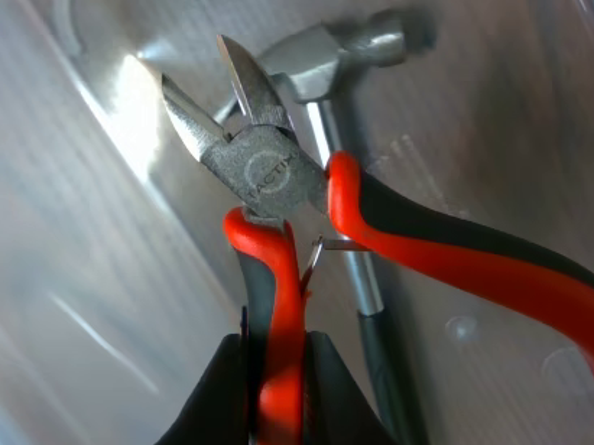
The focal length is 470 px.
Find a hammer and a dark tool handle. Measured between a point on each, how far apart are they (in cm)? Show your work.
Hammer: at (314, 58), depth ≈ 15.5 cm
Dark tool handle: at (392, 380), depth ≈ 18.8 cm
Gap in the image plane ≈ 12.4 cm
Depth gap = 18.8 - 15.5 = 3.3 cm
Straight-line distance = √(gap in the image plane² + depth gap²) = √(12.4² + 3.3²) = 12.8 cm
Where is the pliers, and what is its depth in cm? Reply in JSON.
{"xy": [479, 259], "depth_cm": 8.3}
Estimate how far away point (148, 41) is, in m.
0.172
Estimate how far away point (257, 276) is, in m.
0.083
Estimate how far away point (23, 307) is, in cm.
22.6
